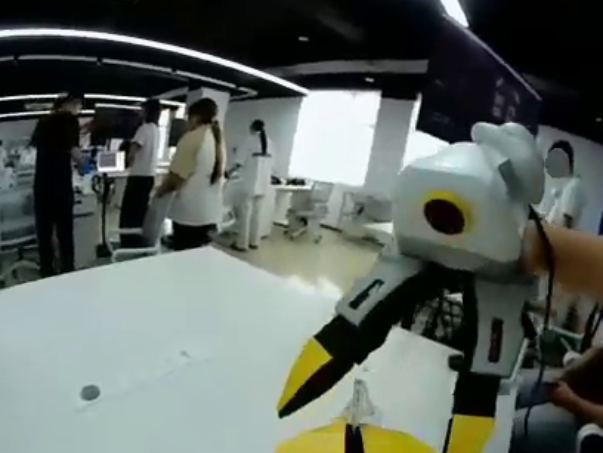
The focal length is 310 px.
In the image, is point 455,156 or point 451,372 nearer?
point 455,156

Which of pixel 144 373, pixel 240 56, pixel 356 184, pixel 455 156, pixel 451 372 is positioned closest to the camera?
pixel 455 156

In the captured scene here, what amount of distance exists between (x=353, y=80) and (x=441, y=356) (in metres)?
5.466

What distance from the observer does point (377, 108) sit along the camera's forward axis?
5138 millimetres

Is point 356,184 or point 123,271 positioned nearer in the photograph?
point 123,271

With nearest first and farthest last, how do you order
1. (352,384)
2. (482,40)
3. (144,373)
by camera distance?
(144,373) < (352,384) < (482,40)

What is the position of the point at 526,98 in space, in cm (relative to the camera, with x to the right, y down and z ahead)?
(75.2, -49.2, 82.6)

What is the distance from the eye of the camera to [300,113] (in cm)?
598.1

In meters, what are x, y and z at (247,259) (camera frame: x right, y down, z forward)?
(-0.622, 0.367, 3.554)

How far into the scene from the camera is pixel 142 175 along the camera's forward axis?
2570 mm

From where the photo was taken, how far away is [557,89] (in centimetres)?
248.6

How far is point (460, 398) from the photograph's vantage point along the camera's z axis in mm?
121

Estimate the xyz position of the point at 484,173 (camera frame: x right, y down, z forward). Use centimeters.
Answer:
(8.7, -2.9, 13.3)

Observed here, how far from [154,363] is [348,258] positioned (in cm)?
379.5

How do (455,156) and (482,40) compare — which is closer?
(455,156)

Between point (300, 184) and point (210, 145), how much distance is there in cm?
335.7

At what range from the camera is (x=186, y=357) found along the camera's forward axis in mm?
544

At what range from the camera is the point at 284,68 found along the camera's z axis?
16.321ft

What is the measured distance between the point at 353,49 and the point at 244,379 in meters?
4.443

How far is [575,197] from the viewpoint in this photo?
4.819 ft

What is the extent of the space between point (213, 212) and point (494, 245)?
6.773ft

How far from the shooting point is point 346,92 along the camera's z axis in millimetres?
5464

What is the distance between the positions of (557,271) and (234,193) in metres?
3.705
